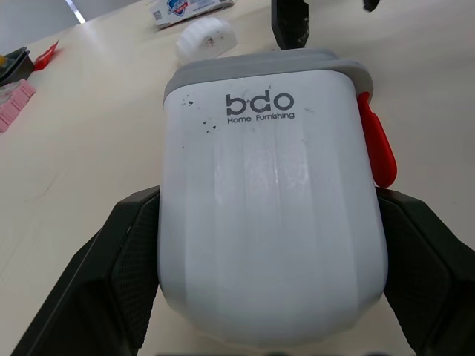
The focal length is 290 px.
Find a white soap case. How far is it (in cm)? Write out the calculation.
Pixel: (272, 215)
Edge pixels: (160, 192), (377, 201)
Span in the image = √((377 - 160)² + (201 - 192)²) = 217 px
Real span ≈ 5.9 cm
Depth = focal length × real span / span in the image = 290 × 5.9 / 217 = 7.9 cm
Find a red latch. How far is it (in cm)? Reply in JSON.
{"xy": [374, 144], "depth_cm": 9.8}
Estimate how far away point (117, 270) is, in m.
0.060
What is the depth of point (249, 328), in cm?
6.7
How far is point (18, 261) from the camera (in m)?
0.194
